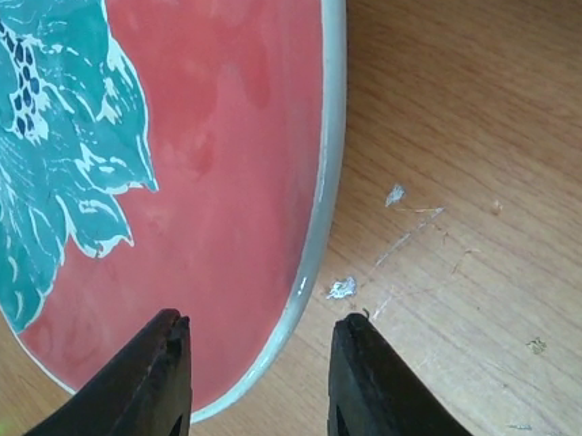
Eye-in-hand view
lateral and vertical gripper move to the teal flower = Left: 0.084 meters / up: 0.001 meters.
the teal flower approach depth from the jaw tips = 0.107 meters.
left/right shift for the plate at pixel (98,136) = Left: 0.054 meters.
